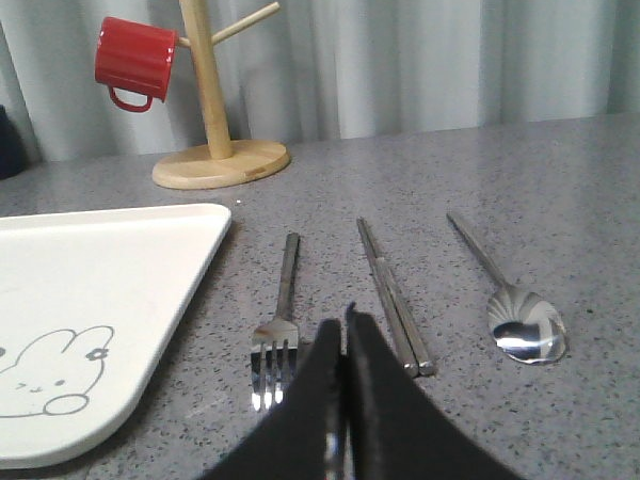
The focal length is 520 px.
[request] Exercise: find the lateral displacement from the fingertips to the silver fork.
1: right by 36 mm
2: left by 36 mm
[reply] 2
[request] Let me know if the tray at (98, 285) or the spoon is nearer to the fingertips.
1: the spoon
2: the tray
[reply] 1
[request] Along the gripper's pointing direction, how far is the fingertip plane from the silver fork?
1: 67 mm
2: 240 mm
3: 127 mm
4: 455 mm
[reply] 3
